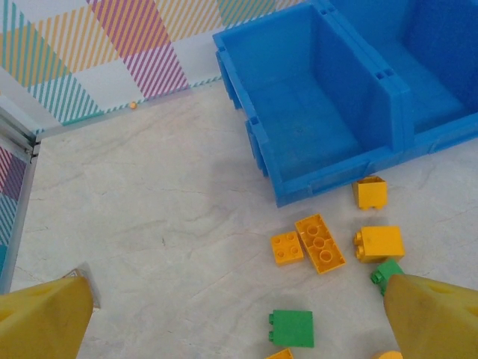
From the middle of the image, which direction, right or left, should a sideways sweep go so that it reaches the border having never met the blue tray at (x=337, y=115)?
left
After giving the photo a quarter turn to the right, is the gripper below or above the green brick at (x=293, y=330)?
above
